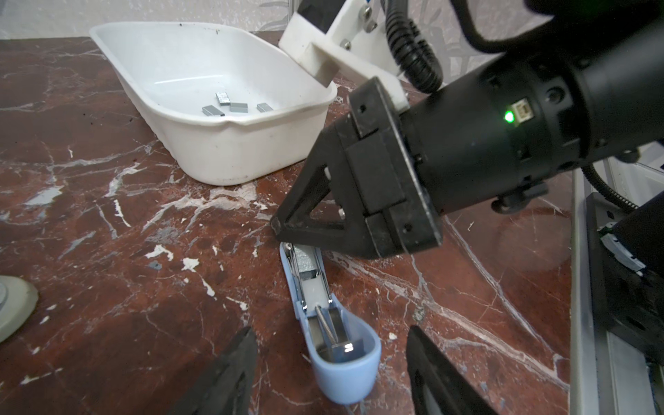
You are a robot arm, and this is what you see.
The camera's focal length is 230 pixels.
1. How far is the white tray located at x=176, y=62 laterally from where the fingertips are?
It's 19.9cm to the left.
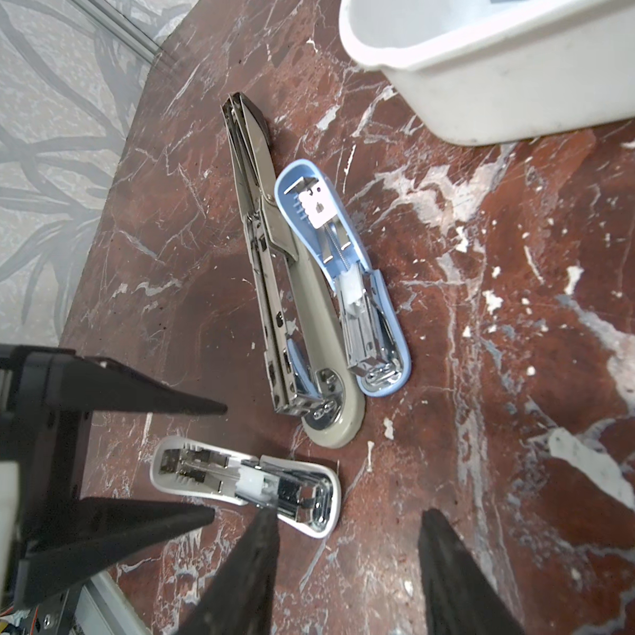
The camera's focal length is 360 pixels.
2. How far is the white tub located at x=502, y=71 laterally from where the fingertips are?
It's 5.2cm to the right.
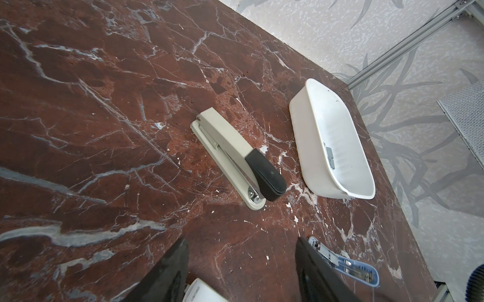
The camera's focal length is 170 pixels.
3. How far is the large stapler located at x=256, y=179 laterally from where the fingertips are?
It's 2.1cm to the right.
